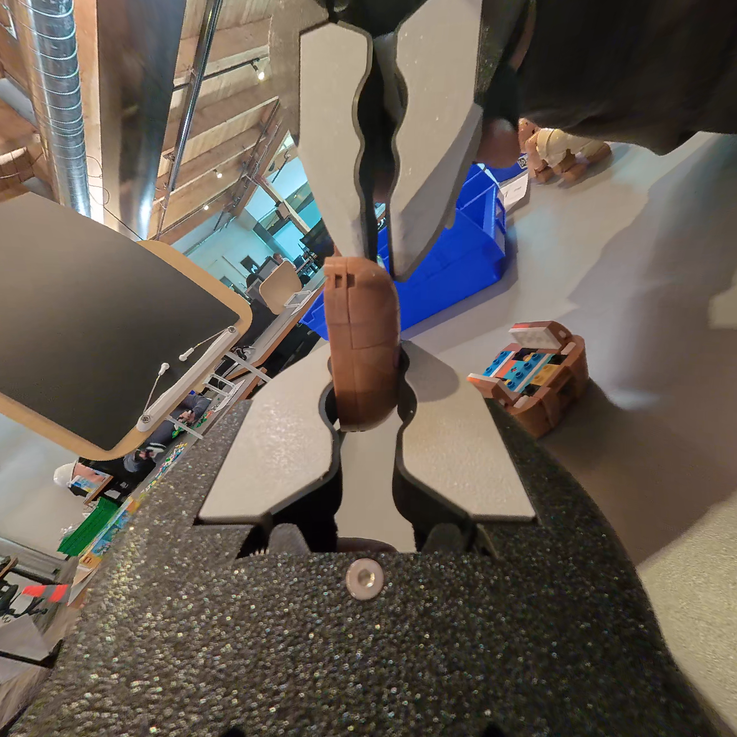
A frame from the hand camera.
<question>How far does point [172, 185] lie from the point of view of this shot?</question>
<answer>479 cm.</answer>
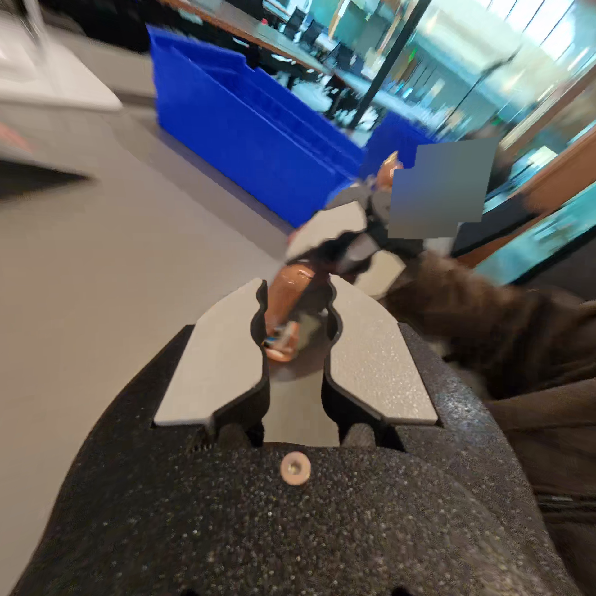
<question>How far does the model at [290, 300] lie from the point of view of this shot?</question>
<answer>18 cm.</answer>
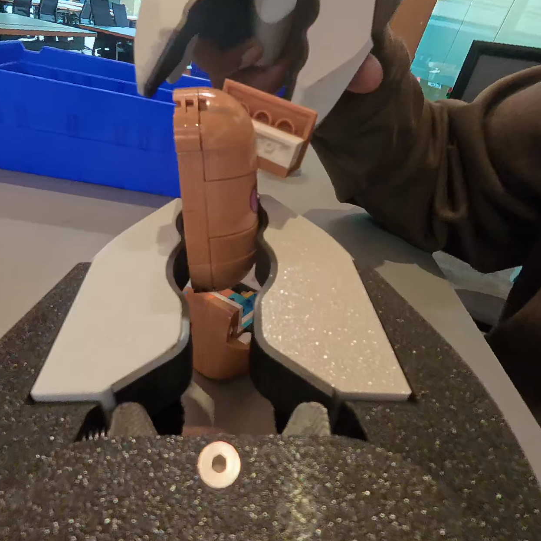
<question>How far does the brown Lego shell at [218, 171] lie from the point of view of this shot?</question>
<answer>9 cm.</answer>
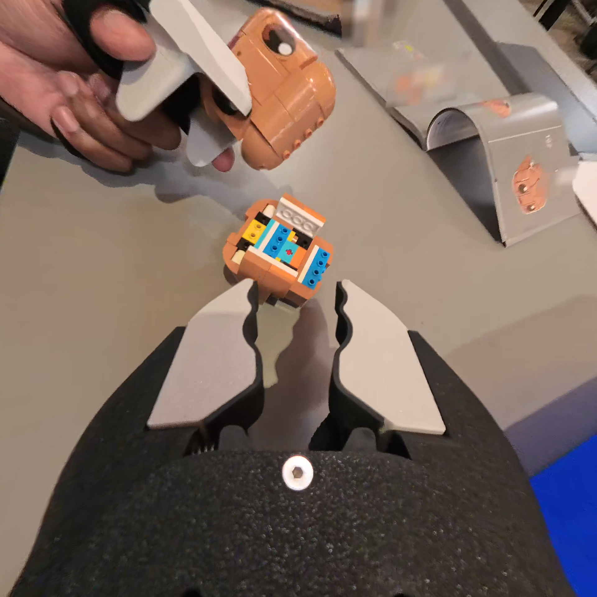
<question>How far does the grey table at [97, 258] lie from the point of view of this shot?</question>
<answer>18 cm.</answer>
